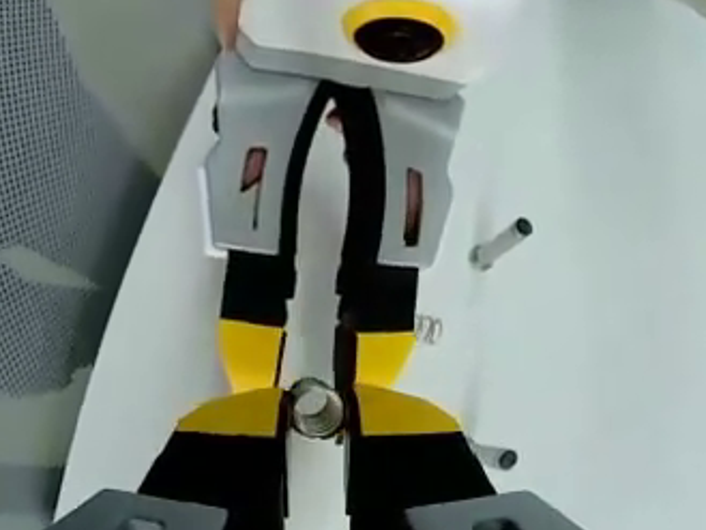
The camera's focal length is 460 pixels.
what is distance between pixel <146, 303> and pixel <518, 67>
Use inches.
The distance separating pixel <146, 303> and pixel <518, 67> is roughly 13.3 inches.
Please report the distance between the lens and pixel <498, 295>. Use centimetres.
The distance from the camera to pixel <498, 295> is 28.2 centimetres.
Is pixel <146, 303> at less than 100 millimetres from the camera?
nope
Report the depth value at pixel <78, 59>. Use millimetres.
The z-distance from the camera to pixel <78, 59> is 209 millimetres.
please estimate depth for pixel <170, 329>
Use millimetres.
The estimated depth of pixel <170, 329> from the camera is 241 millimetres.
